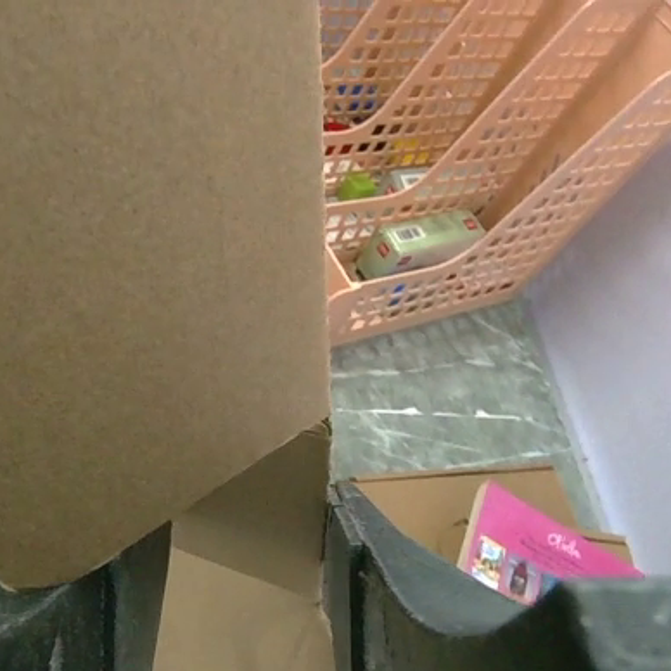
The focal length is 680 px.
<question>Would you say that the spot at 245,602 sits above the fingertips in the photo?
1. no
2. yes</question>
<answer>1</answer>
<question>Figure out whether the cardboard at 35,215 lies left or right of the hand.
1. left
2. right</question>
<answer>1</answer>
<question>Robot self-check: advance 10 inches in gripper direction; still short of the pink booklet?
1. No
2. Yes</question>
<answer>1</answer>
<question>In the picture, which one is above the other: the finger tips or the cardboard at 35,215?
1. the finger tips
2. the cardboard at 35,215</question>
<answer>2</answer>
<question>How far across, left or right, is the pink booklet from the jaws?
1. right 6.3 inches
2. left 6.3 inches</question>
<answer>1</answer>
